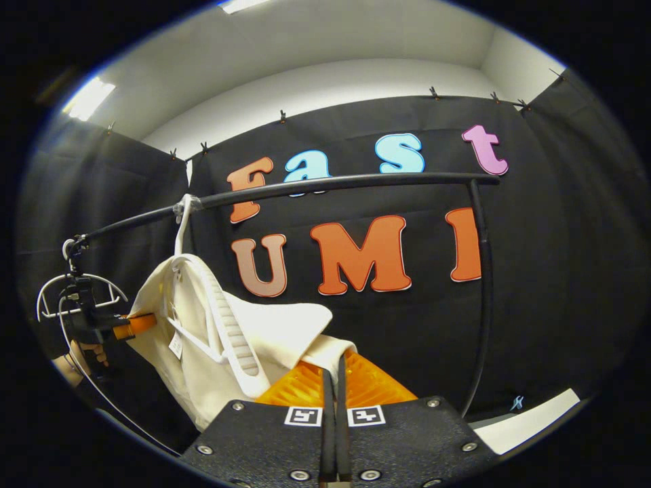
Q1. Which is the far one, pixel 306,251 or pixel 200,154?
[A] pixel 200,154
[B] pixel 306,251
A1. [A] pixel 200,154

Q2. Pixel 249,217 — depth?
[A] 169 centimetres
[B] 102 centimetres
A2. [B] 102 centimetres

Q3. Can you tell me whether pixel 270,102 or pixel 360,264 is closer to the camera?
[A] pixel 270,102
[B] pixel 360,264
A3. [B] pixel 360,264

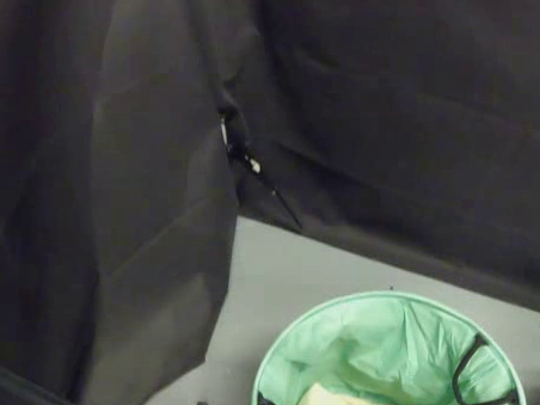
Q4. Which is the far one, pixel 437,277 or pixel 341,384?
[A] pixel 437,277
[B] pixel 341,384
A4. [A] pixel 437,277

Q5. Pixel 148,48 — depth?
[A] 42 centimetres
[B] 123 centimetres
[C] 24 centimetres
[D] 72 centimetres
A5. [D] 72 centimetres

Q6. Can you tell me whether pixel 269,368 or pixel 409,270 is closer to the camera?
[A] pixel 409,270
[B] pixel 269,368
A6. [B] pixel 269,368

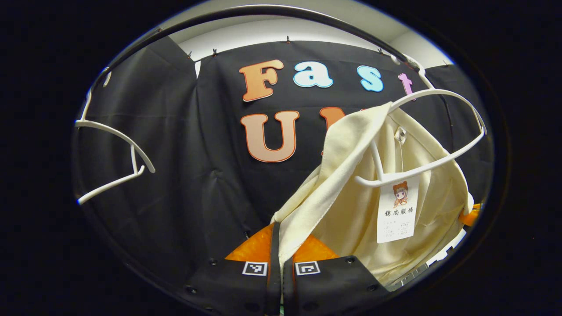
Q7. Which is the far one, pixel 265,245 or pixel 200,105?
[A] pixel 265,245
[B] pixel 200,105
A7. [B] pixel 200,105

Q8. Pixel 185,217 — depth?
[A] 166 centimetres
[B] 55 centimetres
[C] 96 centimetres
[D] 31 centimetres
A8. [B] 55 centimetres

